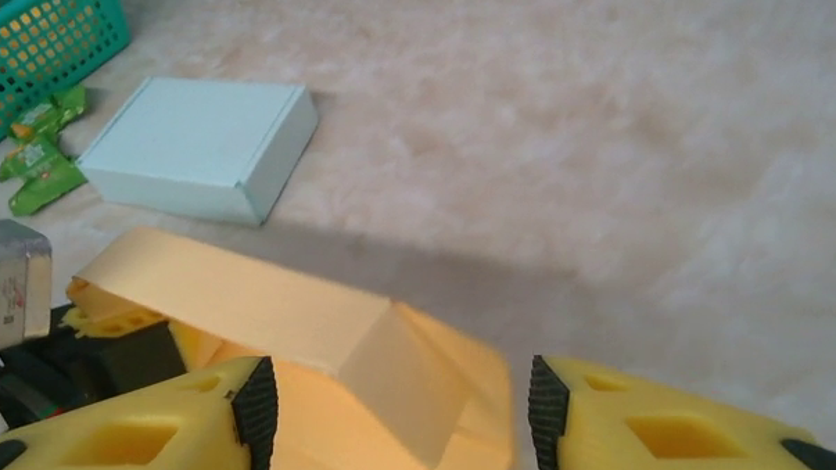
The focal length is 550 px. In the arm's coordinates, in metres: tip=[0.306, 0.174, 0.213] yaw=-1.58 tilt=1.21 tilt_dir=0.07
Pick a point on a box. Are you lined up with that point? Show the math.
Box: at (375, 359)
Spot straight below the gripper: below the image
Offset right in the image ≈ -0.025 m
Offset up in the image ≈ 0.043 m
Image right, in the arm's axes = (cos(yaw), sin(yaw)) = (cos(-1.58), sin(-1.58)) = (-0.009, -1.000)
Image up, in the arm's axes = (-sin(yaw), cos(yaw)) = (1.000, -0.009)
Move = offset right × image right + offset up × image up = -0.025 × (-0.009, -1.000) + 0.043 × (1.000, -0.009) = (0.043, 0.025) m
New position = tip + move = (0.306, 0.174) + (0.043, 0.025) = (0.349, 0.199) m
Distance to move = √(0.043² + 0.025²) = 0.050 m
Lined up (within 0.02 m)? 0.050 ≥ 0.02, so no
